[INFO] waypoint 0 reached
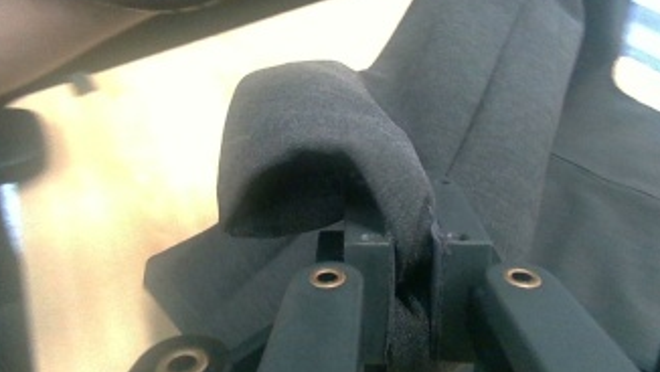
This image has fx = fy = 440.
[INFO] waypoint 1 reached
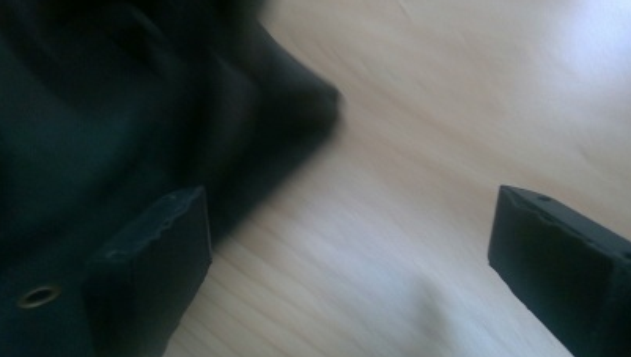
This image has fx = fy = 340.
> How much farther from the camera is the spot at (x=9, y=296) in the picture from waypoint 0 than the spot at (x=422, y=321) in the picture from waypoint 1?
0.19 m
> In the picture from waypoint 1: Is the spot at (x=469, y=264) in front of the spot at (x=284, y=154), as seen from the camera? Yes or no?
Yes
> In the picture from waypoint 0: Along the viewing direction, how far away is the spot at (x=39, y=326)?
0.30 m
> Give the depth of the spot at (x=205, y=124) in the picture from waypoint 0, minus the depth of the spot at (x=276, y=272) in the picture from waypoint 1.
0.29 m
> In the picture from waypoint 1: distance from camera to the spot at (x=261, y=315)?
0.14 m
